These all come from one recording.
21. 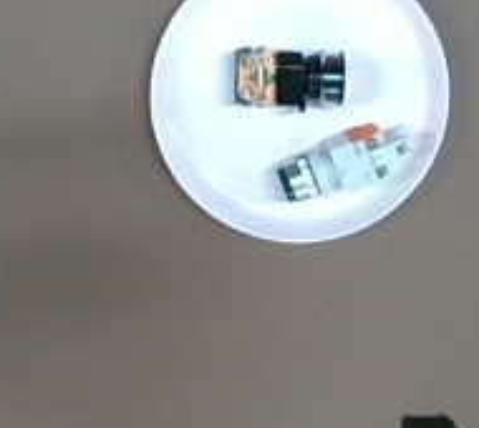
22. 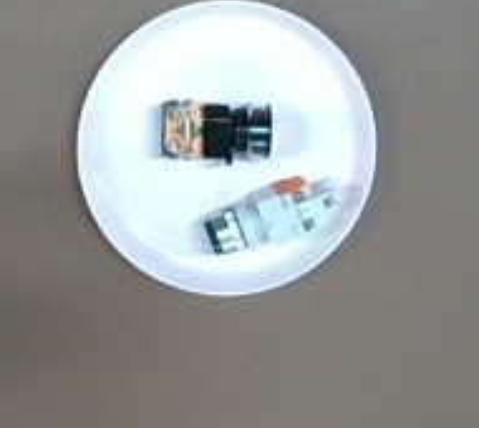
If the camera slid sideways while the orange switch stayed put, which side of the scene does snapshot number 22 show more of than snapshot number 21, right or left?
right

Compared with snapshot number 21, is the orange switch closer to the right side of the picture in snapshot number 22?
no

